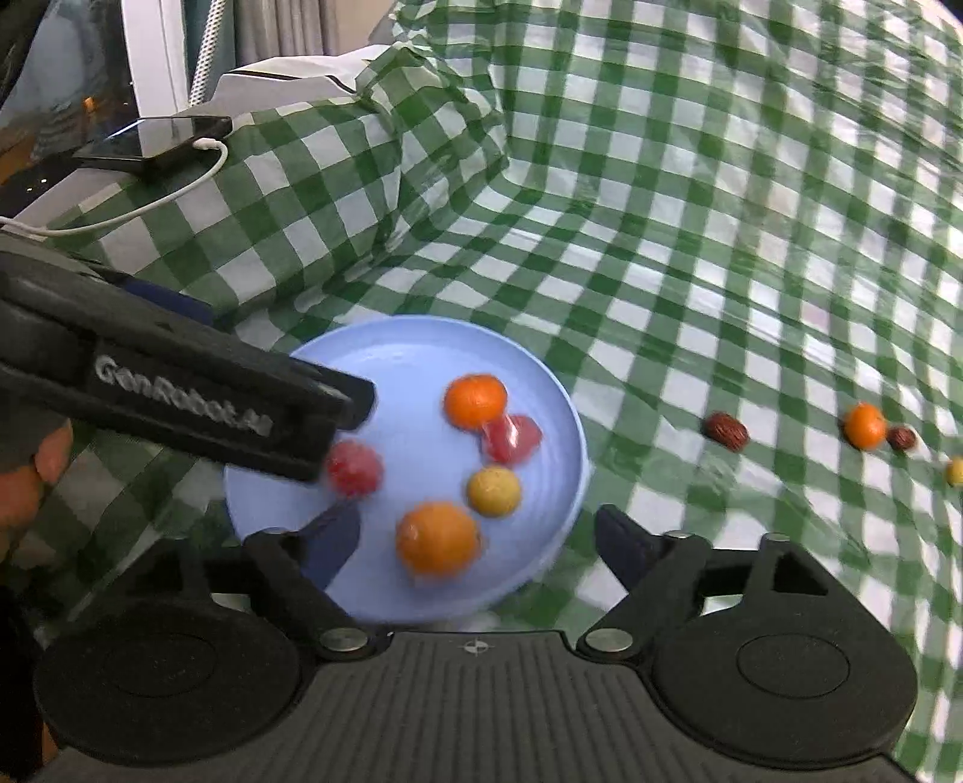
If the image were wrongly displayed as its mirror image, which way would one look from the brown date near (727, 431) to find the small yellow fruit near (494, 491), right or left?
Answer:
Right.
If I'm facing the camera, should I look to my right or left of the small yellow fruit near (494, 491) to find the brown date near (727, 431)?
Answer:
Left.
